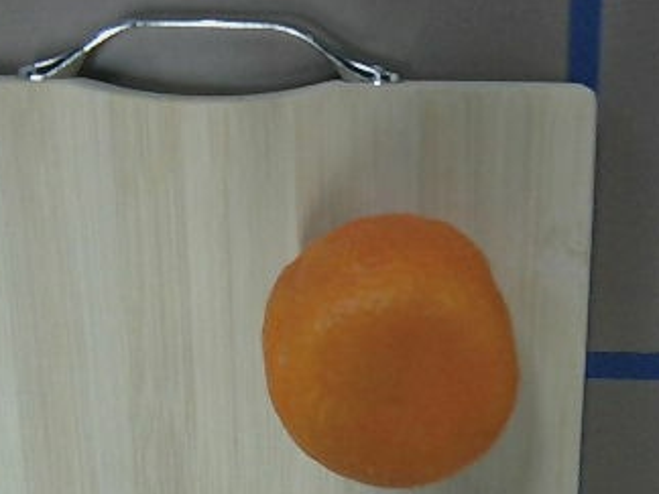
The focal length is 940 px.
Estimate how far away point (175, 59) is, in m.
0.296
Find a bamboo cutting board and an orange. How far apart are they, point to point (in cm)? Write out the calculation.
Bamboo cutting board: pixel (68, 249), depth: about 30.5 cm
Orange: pixel (389, 332), depth: about 23.6 cm
Gap in the image plane: about 10.4 cm
Depth gap = 30.5 - 23.6 = 6.9 cm
Distance = sqrt(gap in the image plane^2 + depth gap^2) = sqrt(10.4^2 + 6.9^2) = 12.5 cm
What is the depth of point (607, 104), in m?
0.294
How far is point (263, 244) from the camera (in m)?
0.300
